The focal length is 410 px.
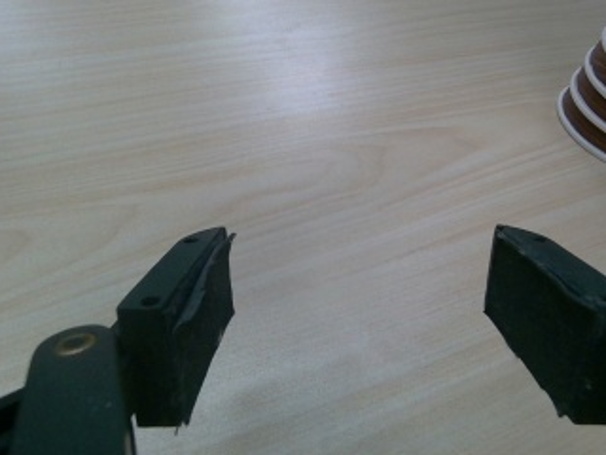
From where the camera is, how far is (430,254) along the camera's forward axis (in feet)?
0.591

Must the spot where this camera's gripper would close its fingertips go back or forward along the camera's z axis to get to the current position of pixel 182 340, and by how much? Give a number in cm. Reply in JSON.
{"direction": "back", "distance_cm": 4.1}

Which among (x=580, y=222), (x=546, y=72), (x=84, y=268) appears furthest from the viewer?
(x=546, y=72)

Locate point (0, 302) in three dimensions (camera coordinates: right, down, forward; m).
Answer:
(-0.113, 0.028, 0.158)

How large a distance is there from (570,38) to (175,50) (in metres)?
0.289

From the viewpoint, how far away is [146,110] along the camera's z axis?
0.226 m

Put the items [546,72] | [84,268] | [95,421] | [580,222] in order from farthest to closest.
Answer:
1. [546,72]
2. [580,222]
3. [84,268]
4. [95,421]

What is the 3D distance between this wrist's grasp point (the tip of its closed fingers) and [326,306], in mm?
56

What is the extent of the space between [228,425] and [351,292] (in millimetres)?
67

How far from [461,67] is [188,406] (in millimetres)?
270

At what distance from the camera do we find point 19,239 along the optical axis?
0.174m

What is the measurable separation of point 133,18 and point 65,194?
155 mm

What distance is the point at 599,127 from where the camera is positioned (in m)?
0.217

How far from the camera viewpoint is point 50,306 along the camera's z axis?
158 millimetres

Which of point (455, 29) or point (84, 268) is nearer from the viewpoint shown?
point (84, 268)

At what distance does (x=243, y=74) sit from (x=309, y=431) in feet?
0.655

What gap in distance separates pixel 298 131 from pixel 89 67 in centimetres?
13.2

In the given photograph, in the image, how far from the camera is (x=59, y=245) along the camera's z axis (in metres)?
0.173

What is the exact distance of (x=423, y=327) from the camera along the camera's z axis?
0.525 ft

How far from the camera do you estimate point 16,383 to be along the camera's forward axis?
0.141 m

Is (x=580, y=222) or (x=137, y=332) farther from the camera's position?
(x=580, y=222)

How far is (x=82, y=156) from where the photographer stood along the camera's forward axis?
203 mm

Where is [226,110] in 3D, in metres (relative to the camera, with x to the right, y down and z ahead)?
(-0.042, -0.064, 0.229)

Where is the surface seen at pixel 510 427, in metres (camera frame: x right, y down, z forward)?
(0.072, 0.070, 0.139)

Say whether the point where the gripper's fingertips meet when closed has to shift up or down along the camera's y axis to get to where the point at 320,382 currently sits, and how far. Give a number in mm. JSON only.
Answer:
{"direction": "down", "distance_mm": 47}

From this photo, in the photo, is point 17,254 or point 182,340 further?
point 17,254

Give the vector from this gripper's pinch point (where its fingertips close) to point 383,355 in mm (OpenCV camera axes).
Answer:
(16, 40, 40)
